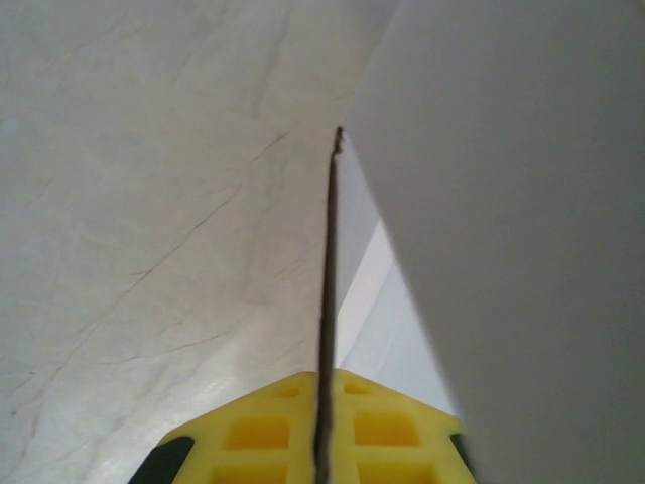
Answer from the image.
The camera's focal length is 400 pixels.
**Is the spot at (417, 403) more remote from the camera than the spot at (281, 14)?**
nope

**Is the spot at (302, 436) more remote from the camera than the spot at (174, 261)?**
nope

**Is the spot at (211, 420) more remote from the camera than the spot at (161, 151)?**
nope

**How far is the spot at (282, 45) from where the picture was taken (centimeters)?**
20.8

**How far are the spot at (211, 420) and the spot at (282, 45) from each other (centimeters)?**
19.4

